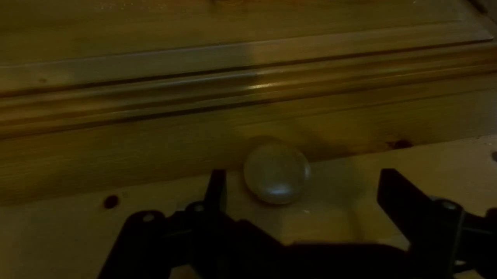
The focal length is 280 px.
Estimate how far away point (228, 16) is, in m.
0.286
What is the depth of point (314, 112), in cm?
24.2
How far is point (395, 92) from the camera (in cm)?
25.8
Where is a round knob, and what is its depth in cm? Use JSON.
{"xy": [275, 173], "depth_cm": 19.0}
